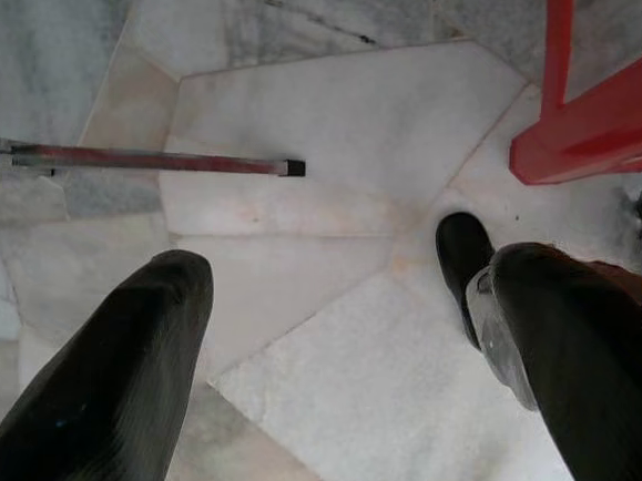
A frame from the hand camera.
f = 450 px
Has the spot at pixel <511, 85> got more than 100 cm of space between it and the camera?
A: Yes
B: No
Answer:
B
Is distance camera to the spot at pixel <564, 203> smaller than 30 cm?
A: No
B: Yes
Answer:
A
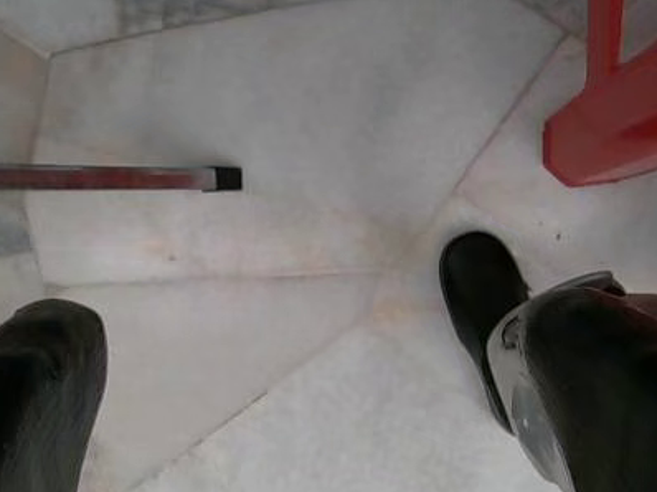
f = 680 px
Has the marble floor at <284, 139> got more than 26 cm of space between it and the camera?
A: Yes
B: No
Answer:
A
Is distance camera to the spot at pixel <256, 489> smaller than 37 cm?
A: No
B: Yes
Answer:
A
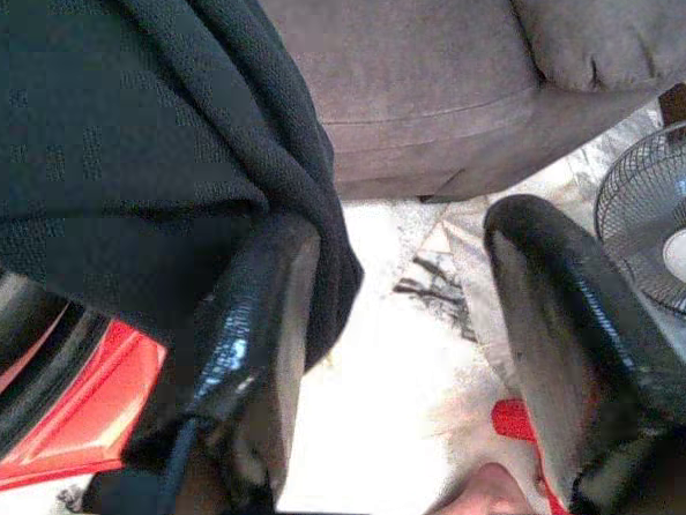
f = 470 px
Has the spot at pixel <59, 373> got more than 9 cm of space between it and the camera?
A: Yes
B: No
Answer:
A
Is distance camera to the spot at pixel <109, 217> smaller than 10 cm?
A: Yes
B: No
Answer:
A
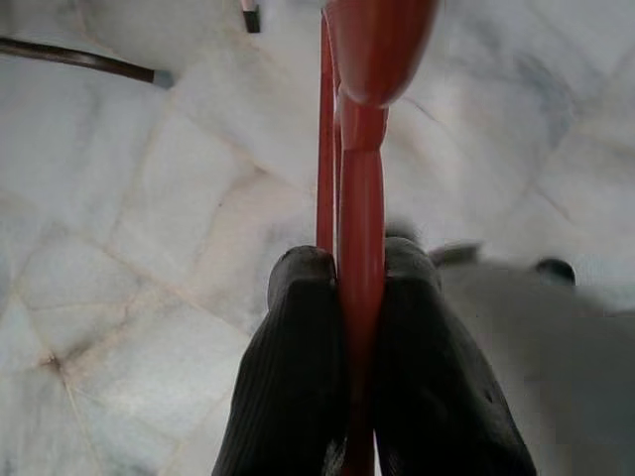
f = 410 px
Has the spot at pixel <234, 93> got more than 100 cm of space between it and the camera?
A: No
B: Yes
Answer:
A
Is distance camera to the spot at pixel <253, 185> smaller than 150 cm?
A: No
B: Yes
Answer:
B
